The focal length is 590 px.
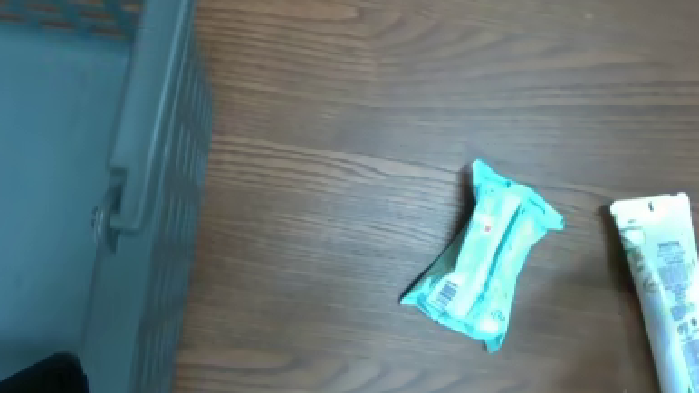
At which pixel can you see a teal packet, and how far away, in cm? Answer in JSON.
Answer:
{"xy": [482, 254], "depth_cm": 43.9}

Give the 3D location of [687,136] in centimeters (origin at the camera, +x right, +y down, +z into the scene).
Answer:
(29.2, -5.1, 48.6)

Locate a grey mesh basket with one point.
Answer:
(151,124)

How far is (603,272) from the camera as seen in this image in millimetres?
472

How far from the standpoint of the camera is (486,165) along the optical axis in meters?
0.477

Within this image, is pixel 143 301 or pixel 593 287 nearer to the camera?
pixel 143 301

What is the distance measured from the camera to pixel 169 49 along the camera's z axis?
199 millimetres

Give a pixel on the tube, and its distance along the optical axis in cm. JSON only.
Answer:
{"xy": [667, 303], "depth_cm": 44.1}

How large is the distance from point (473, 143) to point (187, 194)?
23.1 cm

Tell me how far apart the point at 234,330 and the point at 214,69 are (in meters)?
0.207

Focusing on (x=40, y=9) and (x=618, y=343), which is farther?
(x=618, y=343)

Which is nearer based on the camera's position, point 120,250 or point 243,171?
point 120,250

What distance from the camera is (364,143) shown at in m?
0.476

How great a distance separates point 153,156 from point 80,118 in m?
0.308

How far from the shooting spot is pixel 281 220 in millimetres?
469

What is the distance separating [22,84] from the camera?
0.467 metres

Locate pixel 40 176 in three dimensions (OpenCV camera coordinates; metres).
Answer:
(-0.234, -0.015, 0.461)

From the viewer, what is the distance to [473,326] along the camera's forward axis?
0.444 m

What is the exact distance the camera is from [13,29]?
0.464 metres

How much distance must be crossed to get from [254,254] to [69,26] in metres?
0.219
